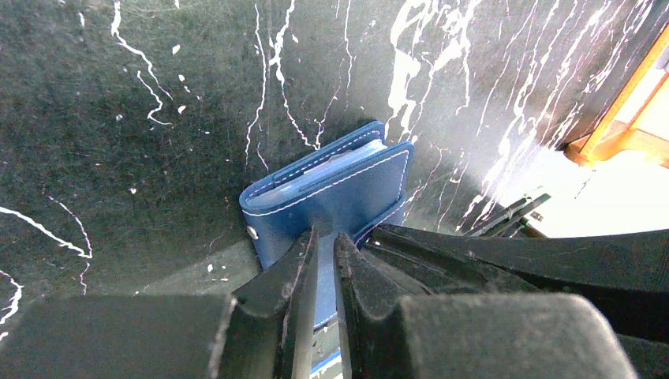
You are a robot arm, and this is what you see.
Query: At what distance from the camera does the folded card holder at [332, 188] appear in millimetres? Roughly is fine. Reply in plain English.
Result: In camera coordinates, the folded card holder at [332, 188] has a depth of 135 mm.
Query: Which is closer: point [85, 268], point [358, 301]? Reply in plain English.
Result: Of point [85, 268] and point [358, 301], the camera is closer to point [358, 301].
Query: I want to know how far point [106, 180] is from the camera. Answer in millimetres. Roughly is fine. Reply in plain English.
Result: The estimated depth of point [106, 180] from the camera is 97 mm.
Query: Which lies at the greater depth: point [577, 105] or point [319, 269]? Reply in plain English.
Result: Seen from the camera, of point [577, 105] and point [319, 269] the further one is point [577, 105].
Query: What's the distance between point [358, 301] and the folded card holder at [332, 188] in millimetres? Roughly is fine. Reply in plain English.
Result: Measured in 3D, the distance from point [358, 301] to the folded card holder at [332, 188] is 67 mm.
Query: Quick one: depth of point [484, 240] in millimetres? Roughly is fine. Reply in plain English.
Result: Point [484, 240] has a depth from the camera of 132 mm.
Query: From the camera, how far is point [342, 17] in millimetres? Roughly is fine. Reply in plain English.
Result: Point [342, 17] sits 114 mm from the camera.
